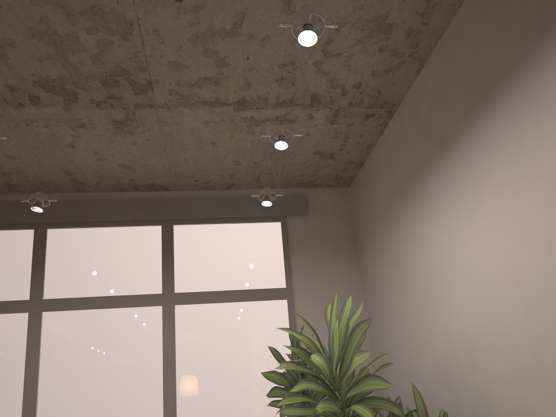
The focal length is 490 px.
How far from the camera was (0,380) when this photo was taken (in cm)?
352

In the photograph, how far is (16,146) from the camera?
3.39 m

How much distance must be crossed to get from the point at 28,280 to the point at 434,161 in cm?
316

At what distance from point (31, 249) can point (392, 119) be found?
2.98 m

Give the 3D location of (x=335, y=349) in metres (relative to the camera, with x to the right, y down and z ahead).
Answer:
(0.27, 0.66, 2.23)

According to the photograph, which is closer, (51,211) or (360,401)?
(360,401)

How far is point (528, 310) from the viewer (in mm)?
1949

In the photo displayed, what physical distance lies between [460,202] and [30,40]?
2289 millimetres

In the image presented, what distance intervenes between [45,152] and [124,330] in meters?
1.44

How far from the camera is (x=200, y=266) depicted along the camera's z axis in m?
4.03

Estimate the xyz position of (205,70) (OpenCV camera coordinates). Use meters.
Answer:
(-0.41, -0.76, 2.81)

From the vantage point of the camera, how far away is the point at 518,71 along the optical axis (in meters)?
2.05

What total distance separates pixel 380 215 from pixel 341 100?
37.6 inches

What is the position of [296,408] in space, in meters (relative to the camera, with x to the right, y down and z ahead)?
(0.09, 0.93, 2.18)

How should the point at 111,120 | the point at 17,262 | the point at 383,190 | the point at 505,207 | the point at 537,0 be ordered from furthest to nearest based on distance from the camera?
1. the point at 17,262
2. the point at 383,190
3. the point at 111,120
4. the point at 505,207
5. the point at 537,0

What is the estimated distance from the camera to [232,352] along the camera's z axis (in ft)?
12.4

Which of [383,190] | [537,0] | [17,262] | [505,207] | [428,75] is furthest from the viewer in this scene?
[17,262]

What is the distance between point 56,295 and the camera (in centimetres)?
380

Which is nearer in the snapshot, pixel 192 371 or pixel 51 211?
pixel 192 371

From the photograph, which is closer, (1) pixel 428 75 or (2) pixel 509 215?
(2) pixel 509 215

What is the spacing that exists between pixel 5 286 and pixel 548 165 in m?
3.78

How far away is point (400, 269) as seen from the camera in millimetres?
3282

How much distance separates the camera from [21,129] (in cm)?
320
